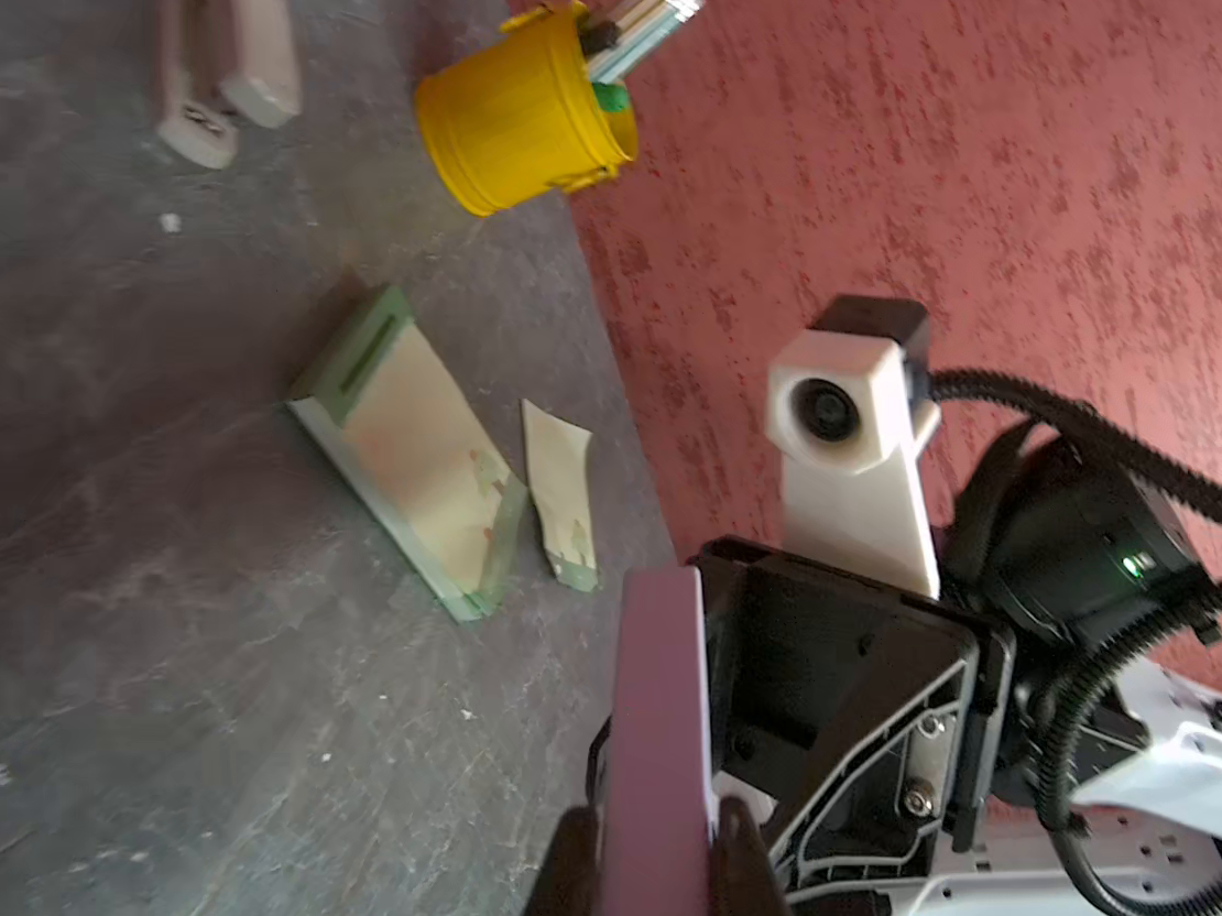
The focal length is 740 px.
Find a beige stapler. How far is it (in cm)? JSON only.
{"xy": [230, 69], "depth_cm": 28.0}
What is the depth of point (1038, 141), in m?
0.658
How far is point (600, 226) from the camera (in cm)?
76.8
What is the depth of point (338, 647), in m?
0.310
